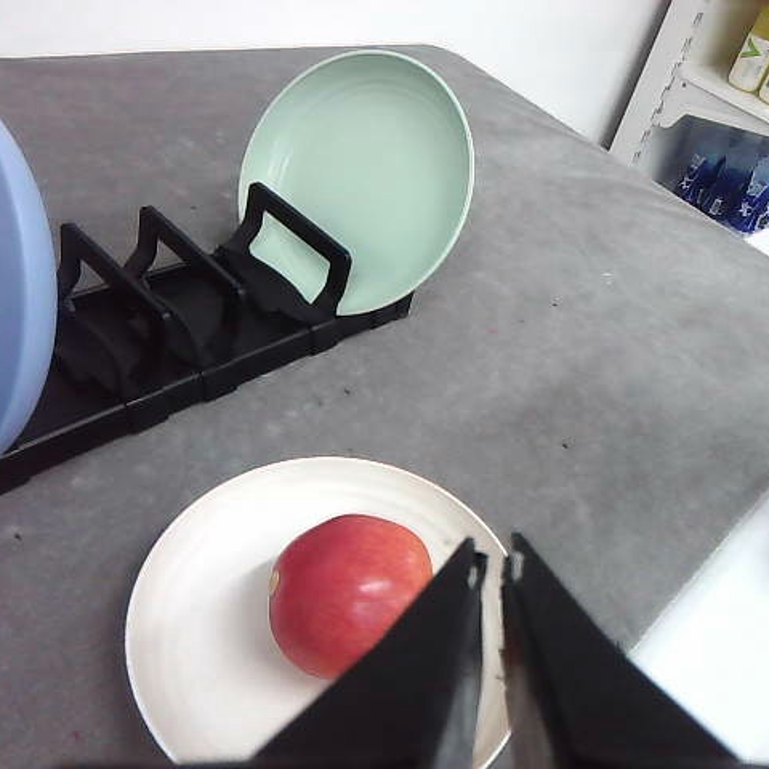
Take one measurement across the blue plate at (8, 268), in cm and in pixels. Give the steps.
Actual size ≈ 14.7 cm
Opposite edges: (8, 130), (8, 447)
Size in pixels = 447 - 130 = 317 px
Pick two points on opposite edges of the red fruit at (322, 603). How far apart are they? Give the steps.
Actual size ≈ 7.8 cm
Opposite edges: (280, 646), (400, 526)
Size in pixels = √((400 - 280)² + (646 - 526)²) = 170 px
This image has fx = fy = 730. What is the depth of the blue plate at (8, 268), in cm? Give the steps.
Depth = focal length × actual size / size in pixels = 730 × 14.7 / 317 = 33.9 cm
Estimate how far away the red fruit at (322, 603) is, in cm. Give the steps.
Depth = focal length × actual size / size in pixels = 730 × 7.8 / 170 = 33.5 cm
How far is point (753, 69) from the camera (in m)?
1.557
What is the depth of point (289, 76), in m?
0.886
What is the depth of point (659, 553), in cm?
49.9
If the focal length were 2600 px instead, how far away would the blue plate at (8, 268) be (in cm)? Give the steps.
Depth = focal length × actual size / size in pixels = 2600 × 14.7 / 317 = 120.6 cm
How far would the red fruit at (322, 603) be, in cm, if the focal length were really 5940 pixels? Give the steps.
Depth = focal length × actual size / size in pixels = 5940 × 7.8 / 170 = 272.5 cm
